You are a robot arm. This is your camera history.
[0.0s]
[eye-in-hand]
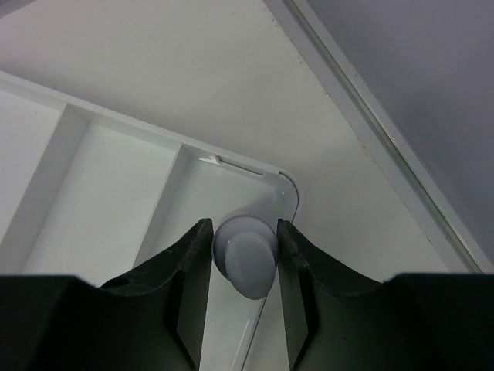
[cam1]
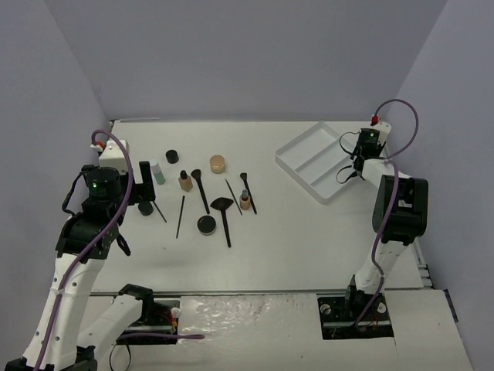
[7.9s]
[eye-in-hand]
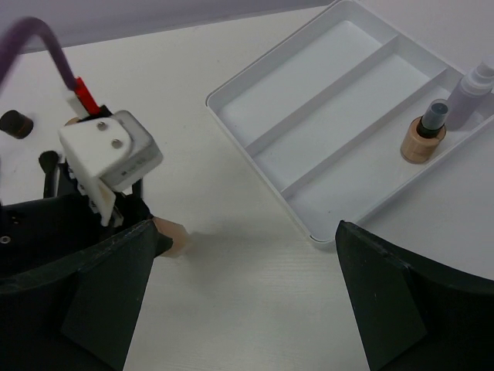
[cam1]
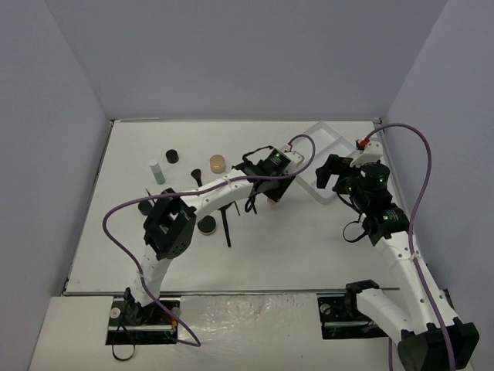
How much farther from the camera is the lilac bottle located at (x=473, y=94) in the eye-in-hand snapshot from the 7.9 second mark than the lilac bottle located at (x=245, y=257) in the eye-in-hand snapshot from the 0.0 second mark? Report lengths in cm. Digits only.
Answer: 18.9
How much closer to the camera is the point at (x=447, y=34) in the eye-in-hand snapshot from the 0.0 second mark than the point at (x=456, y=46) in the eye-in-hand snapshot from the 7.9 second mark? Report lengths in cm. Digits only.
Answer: 22.3
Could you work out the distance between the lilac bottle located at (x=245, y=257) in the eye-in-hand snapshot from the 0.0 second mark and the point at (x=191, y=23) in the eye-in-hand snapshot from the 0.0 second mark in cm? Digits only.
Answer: 20.5
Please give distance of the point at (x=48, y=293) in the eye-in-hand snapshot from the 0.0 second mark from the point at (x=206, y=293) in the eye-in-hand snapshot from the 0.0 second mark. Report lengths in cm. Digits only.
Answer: 9.6
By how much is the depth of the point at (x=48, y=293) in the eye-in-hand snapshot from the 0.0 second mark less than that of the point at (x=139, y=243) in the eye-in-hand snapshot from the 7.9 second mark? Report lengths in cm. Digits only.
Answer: 9.4
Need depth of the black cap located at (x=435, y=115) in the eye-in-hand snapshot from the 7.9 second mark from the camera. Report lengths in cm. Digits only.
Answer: 29.1
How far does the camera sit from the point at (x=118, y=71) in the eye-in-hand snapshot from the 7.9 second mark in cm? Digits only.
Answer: 56.6
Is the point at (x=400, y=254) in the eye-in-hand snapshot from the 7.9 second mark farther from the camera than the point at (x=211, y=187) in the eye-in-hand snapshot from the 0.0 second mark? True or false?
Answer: False
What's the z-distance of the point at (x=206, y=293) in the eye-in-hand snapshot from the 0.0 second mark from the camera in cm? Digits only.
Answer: 12.3
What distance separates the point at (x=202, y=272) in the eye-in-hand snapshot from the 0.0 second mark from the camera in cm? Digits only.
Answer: 11.4
